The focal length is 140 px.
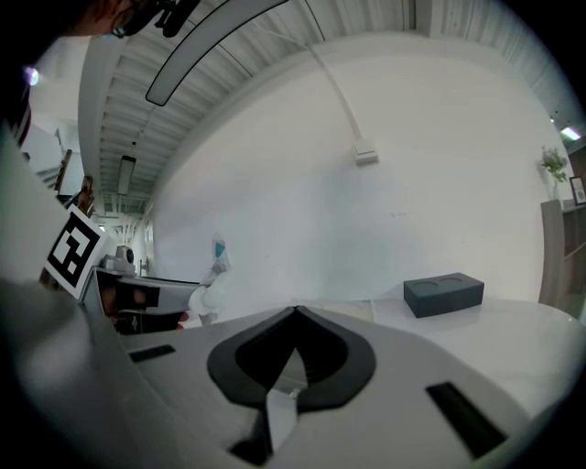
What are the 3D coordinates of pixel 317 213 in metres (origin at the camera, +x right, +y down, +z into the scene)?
(0.089, -0.102, 0.561)

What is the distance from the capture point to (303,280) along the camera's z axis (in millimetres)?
589

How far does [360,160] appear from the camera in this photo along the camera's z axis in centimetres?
45.8

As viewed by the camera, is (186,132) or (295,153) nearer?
(295,153)

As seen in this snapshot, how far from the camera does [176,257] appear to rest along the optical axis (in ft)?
3.992

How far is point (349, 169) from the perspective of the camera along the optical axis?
50.0cm

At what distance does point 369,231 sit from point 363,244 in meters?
0.052

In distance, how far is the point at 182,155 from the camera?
123.0 cm

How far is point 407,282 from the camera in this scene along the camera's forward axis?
0.395m

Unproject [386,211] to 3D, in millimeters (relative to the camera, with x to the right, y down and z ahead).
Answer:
(331, -100, 446)

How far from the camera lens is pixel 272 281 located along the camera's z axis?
660mm

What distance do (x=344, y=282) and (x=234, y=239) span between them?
2.067 ft

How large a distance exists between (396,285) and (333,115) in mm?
777

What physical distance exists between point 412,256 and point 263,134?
95.0 cm

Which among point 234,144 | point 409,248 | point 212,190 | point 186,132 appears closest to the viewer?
point 409,248

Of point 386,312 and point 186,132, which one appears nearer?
point 386,312

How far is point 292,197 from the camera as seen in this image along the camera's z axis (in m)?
0.611
